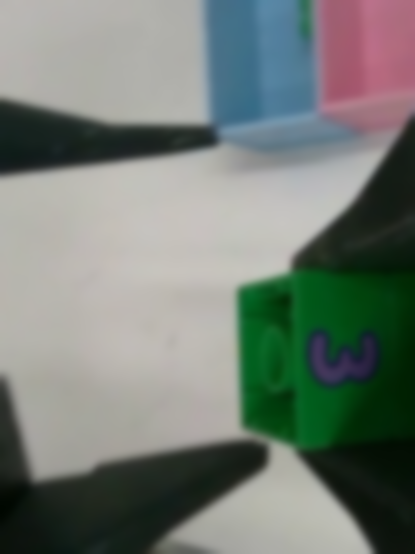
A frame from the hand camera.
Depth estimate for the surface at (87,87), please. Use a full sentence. The estimated depth of the surface at (87,87) from the camera is 57.3 cm.
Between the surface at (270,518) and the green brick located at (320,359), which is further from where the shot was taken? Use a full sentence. For the green brick located at (320,359) versus the surface at (270,518), the deeper object is the surface at (270,518).
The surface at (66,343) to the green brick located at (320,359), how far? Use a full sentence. The distance from the surface at (66,343) to the green brick located at (320,359) is 49.1 cm.
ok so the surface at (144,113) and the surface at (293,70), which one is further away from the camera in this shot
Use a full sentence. Between the surface at (293,70) and the surface at (144,113), the one that lies farther from the camera is the surface at (144,113).
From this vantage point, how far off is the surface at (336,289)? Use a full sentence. The depth of the surface at (336,289) is 12.6 cm.
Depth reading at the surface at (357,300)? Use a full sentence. The estimated depth of the surface at (357,300) from the camera is 12.7 cm.
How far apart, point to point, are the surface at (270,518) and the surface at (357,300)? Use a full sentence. The vector from the surface at (270,518) to the surface at (357,300) has a length of 40.1 cm.
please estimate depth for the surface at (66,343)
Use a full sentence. The surface at (66,343) sits 59.2 cm from the camera.
